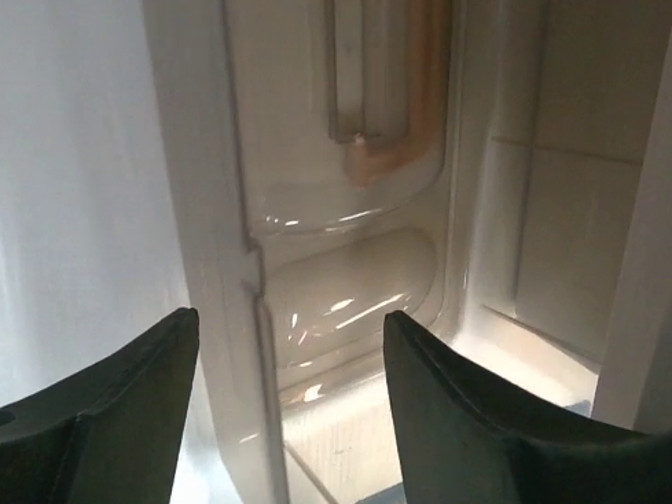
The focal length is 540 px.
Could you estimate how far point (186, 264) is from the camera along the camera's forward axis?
0.236 m

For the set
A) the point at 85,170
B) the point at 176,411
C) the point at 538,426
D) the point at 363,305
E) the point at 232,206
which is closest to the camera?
the point at 538,426

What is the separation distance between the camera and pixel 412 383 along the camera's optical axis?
112 mm

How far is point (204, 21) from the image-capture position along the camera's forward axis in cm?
20.7

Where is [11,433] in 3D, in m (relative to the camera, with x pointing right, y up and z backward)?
(-0.042, -0.023, -0.066)

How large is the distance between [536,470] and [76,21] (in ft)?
0.655

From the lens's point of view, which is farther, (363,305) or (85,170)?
(363,305)

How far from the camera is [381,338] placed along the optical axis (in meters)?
0.328

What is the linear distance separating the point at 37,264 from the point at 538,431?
19.4 centimetres

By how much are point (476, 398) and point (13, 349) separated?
0.193 meters

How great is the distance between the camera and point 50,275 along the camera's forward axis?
20.4 cm

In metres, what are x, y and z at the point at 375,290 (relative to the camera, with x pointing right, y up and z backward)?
(0.022, -0.022, -0.309)

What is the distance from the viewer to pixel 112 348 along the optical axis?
8.99 inches

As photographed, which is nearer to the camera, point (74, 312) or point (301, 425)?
point (74, 312)

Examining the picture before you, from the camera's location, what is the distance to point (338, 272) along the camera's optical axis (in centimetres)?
28.9

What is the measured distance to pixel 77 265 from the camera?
0.686 ft

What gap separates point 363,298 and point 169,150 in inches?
5.55

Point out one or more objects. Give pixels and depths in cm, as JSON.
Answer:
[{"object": "pink handle", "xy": [400, 159], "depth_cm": 28.8}]
